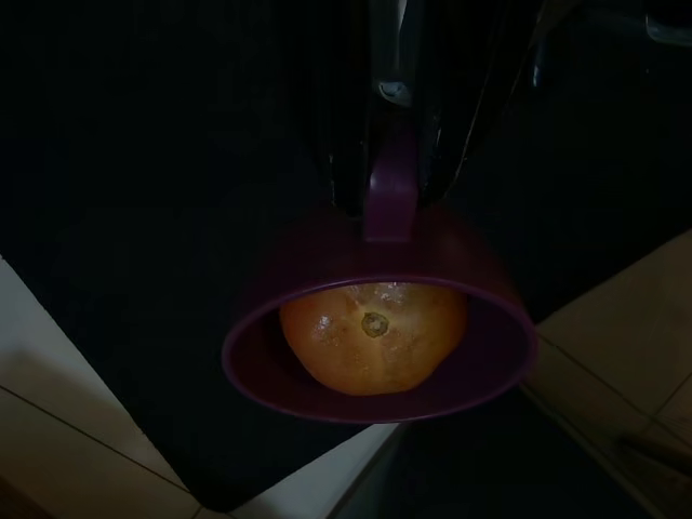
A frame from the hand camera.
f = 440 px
Input: Work out how far point (322,79) is from the camera's viewpoint.
(A) 2.6 cm
(B) 4.2 cm
(C) 1.6 cm
(D) 6.7 cm
Output: D
Input: what's the real distance point (457,279) to point (531,323)
(A) 7.3 cm
(B) 2.2 cm
(C) 4.0 cm
(D) 13.2 cm
Output: C
Input: Could you estimate how far point (531,323) is from the camera?
(A) 11.9 cm
(B) 4.7 cm
(C) 7.5 cm
Output: A
